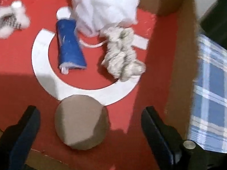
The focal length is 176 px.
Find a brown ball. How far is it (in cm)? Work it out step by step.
Pixel: (81, 122)
Edge pixels: (54, 122), (109, 122)
Size in pixels = 109 - 54 = 55 px
Actual size ≈ 5.3 cm
Distance from the camera = focal length × actual size / size in pixels = 176 × 5.3 / 55 = 17.0 cm
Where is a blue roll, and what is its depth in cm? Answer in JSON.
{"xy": [69, 46], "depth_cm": 19.5}
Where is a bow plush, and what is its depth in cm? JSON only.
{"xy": [8, 20], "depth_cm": 20.7}
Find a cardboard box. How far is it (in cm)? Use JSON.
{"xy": [182, 64], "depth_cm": 15.9}
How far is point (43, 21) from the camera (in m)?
0.232
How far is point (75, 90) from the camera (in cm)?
18.7
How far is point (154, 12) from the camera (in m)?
0.268
